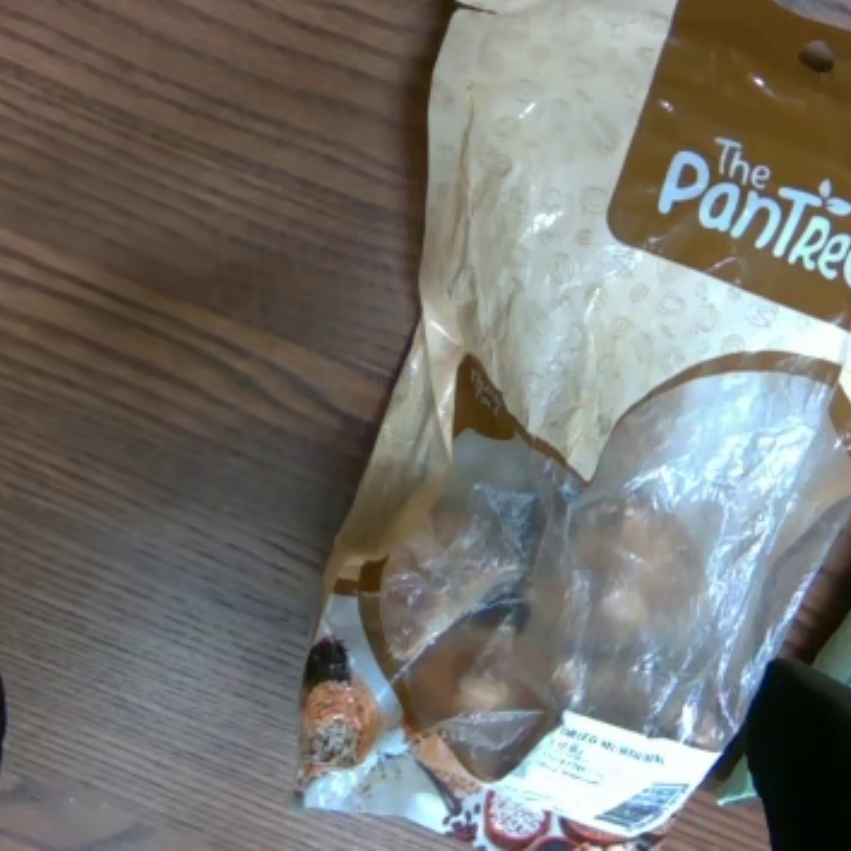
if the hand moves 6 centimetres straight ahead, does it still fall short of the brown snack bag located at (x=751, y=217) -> Yes
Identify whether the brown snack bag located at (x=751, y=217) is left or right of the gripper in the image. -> Right
